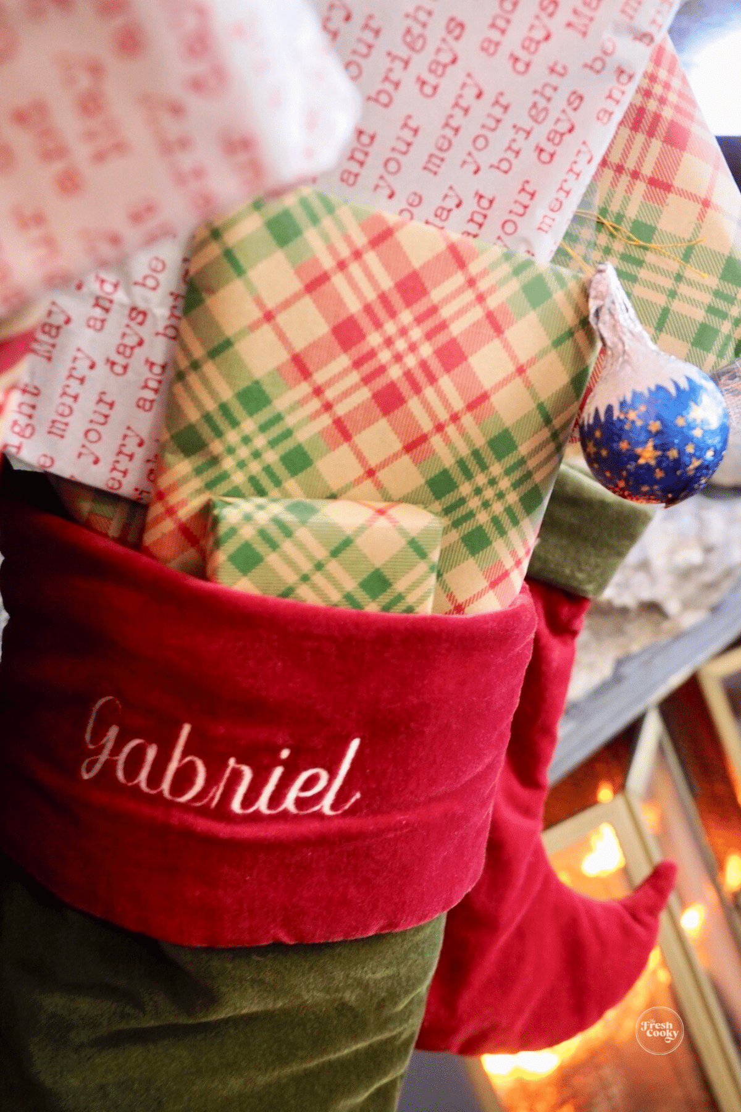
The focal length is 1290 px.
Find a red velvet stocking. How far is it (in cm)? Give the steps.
Position in the image: (523, 905)
Edge pixels: (523, 1049), (564, 592)
Size in the image = sqrt((564 - 523)**2 + (1049 - 592)**2) = 459 px
True size ~ 25.0 cm
Distance = focal length * true size / size in the image = 1290 * 25.0 / 459 = 70.3 cm
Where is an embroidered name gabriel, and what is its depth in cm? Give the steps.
Position in the image: (196, 775)
Edge pixels: (87, 746), (355, 802)
Size in the image = sqrt((355 - 87)**2 + (802 - 746)**2) = 274 px
True size ~ 10.4 cm
Distance = focal length * true size / size in the image = 1290 * 10.4 / 274 = 49.0 cm
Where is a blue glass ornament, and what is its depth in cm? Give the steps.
Position in the image: (648, 408)
Edge pixels: (599, 268), (677, 501)
Size in the image = sqrt((677 - 599)**2 + (501 - 268)**2) = 246 px
True size ~ 9.2 cm
Distance = focal length * true size / size in the image = 1290 * 9.2 / 246 = 48.2 cm
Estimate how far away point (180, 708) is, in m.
0.48
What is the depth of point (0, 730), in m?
0.54
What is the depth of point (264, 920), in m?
0.51
